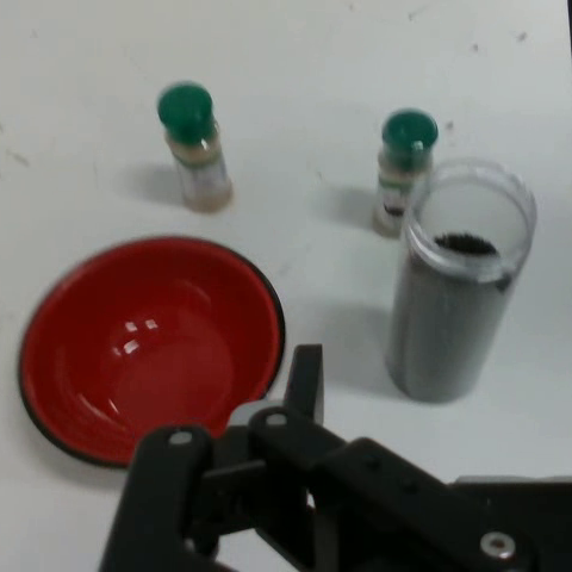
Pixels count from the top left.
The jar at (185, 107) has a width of 3.3 centimeters.
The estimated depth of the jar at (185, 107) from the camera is 47.3 centimeters.
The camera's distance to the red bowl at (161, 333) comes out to 48.9 centimeters.
